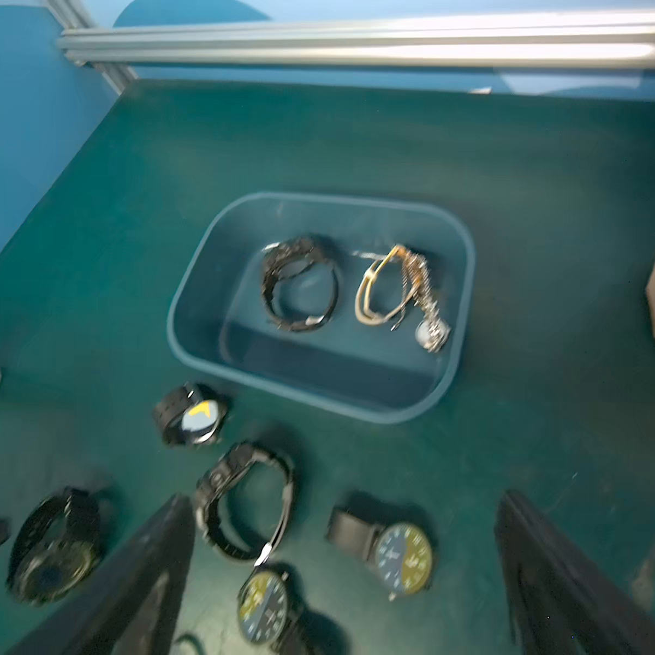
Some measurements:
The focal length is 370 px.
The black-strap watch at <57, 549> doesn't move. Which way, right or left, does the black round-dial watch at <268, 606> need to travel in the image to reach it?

left

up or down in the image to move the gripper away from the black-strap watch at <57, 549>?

up

